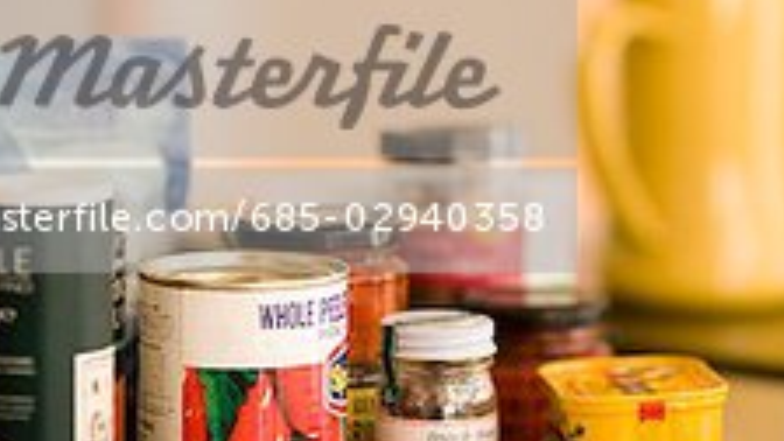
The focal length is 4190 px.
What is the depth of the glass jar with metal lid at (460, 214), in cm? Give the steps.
Edges: (451, 127), (451, 303)
Actual span ≈ 7.3 cm
Span in pixels = 303 - 127 = 176 px
Distance from the camera = focal length · actual span / span in pixels = 4190 · 7.3 / 176 = 173.8 cm
